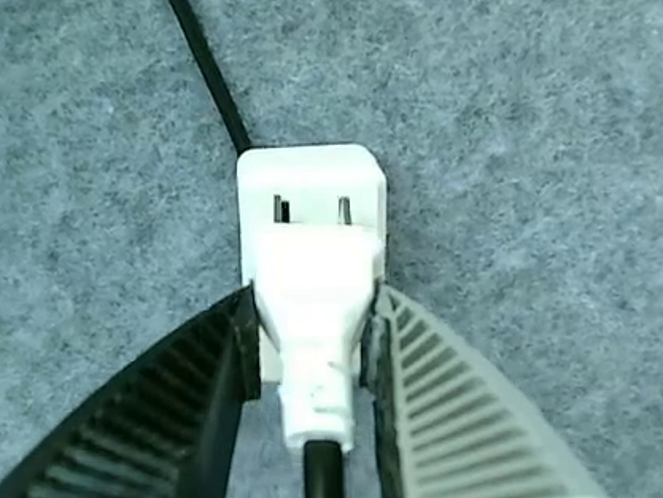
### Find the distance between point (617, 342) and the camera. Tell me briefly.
About 170 millimetres.

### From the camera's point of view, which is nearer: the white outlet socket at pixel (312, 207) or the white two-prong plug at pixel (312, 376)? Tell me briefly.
The white two-prong plug is in front.

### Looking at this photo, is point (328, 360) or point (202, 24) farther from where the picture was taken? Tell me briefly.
I'd go with point (202, 24).

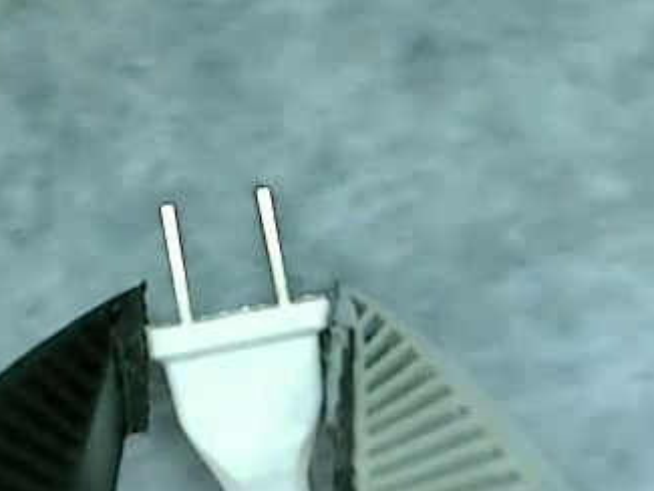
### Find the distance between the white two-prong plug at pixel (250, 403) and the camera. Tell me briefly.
About 116 millimetres.

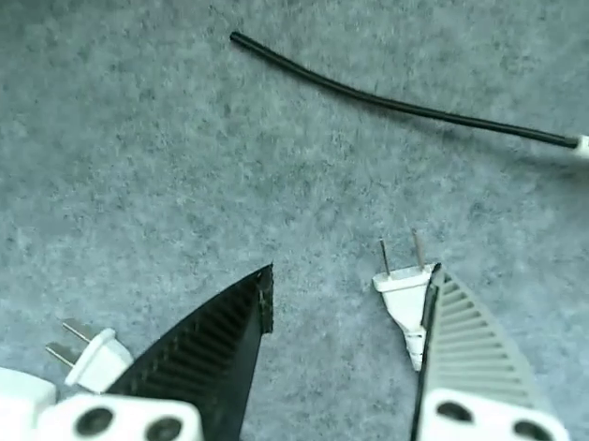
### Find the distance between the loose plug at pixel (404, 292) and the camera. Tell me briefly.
About 166 millimetres.

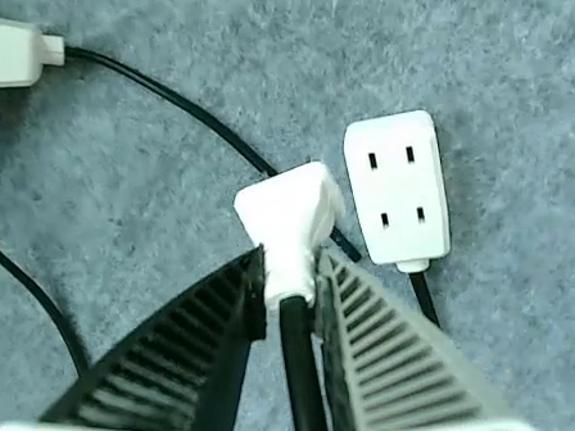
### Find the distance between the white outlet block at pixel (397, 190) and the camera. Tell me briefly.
About 190 millimetres.

